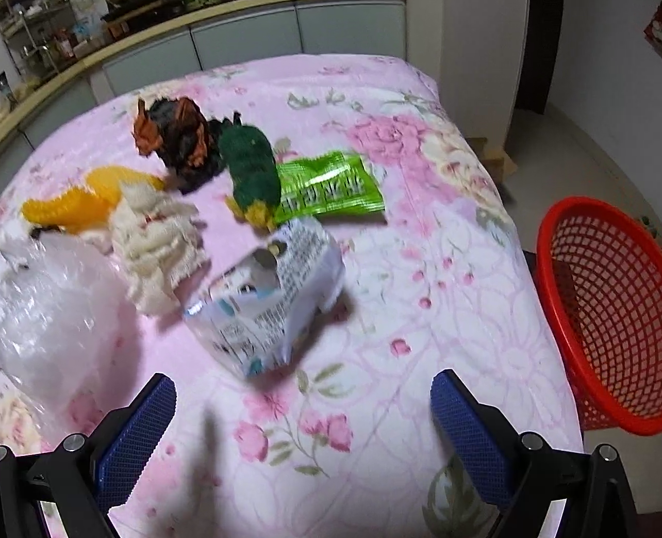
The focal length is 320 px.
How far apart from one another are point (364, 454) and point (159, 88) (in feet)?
1.718

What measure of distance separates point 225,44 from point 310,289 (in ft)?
3.664

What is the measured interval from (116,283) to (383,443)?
0.154 metres

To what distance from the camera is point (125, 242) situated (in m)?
0.154

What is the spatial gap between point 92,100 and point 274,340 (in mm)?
1303

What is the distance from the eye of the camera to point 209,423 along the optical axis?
0.120 metres

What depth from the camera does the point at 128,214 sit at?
0.160m

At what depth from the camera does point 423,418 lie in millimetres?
116

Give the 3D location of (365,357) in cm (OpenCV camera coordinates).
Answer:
(1.5, 3.8, 13.2)

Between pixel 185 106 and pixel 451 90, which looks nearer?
pixel 185 106

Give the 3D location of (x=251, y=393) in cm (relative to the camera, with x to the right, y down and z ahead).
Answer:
(-3.4, 5.4, 12.8)

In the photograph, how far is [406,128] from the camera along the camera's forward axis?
243 millimetres

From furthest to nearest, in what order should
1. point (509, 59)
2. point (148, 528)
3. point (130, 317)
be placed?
point (509, 59) > point (130, 317) > point (148, 528)

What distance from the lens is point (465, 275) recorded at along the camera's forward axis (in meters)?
0.152

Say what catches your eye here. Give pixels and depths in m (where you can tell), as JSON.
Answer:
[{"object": "green wrapper", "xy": [330, 188], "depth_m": 0.169}, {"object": "cream cloth", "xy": [156, 249], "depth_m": 0.151}, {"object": "dark green scrubber", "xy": [251, 167], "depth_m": 0.175}, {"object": "red mesh basket", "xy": [616, 311]}, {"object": "white printed packet", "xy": [267, 292], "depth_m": 0.120}]

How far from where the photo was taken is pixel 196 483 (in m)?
0.102

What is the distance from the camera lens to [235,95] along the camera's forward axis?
0.322 meters

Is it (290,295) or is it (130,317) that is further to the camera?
(130,317)
